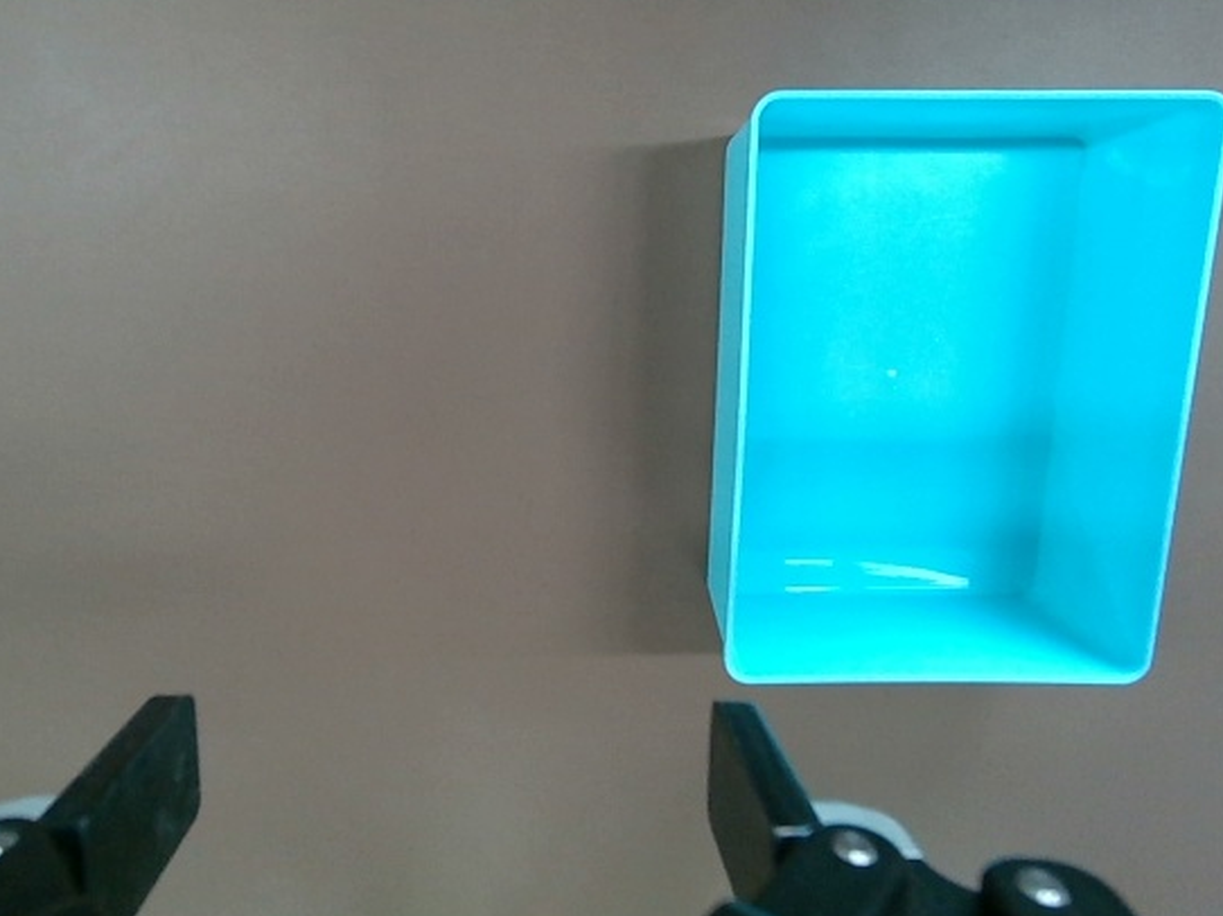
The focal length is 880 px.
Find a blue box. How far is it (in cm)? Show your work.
Pixel: (1122, 425)
Edges: (954, 683), (981, 90)
Size in the image = √((981 - 954)² + (683 - 90)²) = 594 px
Actual size ≈ 31.9 cm
Depth = focal length × actual size / size in the image = 880 × 31.9 / 594 = 47.3 cm
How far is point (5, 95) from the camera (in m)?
0.534
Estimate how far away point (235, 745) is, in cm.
61.5
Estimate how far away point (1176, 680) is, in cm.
59.5
